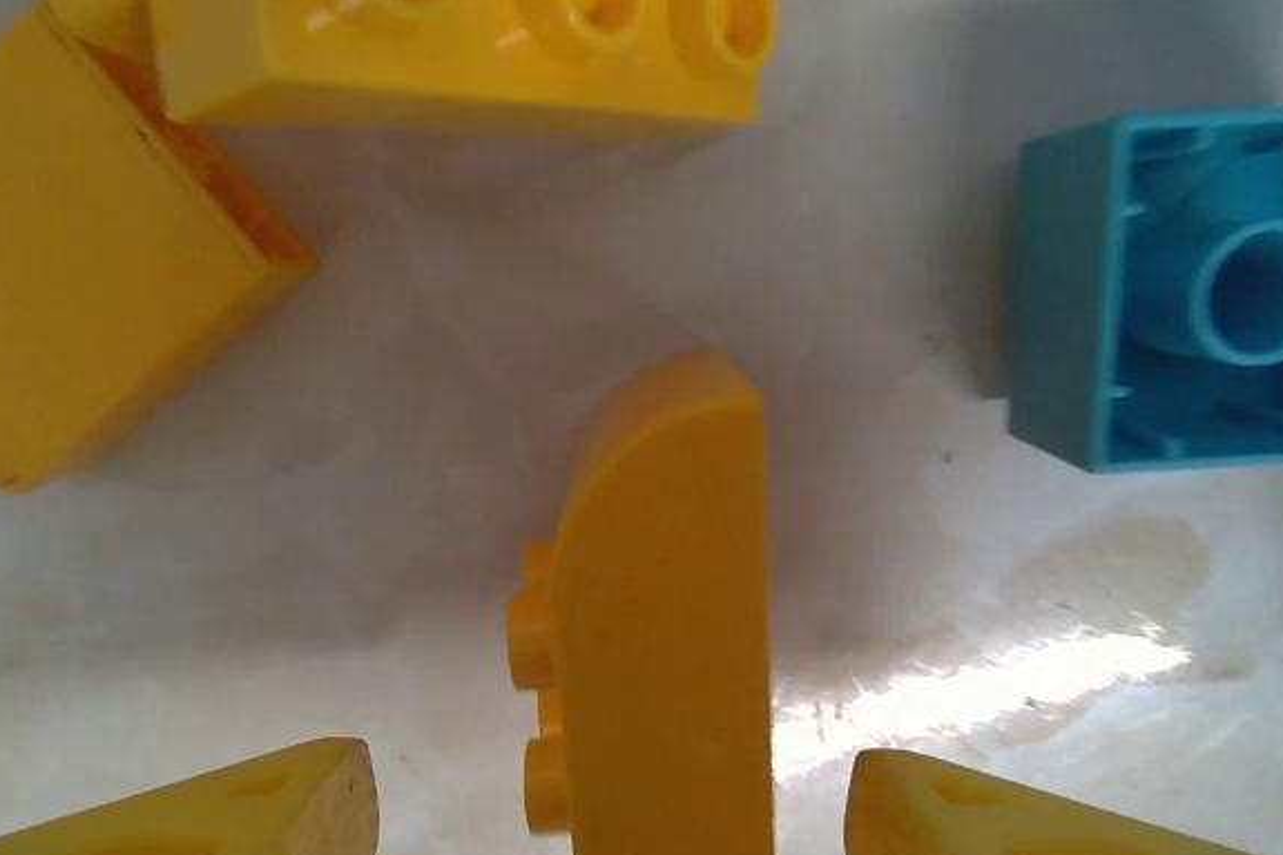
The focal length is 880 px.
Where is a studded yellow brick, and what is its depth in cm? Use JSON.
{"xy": [467, 16], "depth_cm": 6.0}
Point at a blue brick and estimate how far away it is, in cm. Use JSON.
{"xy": [1179, 293], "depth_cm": 8.0}
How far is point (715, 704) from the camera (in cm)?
7.8
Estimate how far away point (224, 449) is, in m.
0.105
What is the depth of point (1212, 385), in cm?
8.9
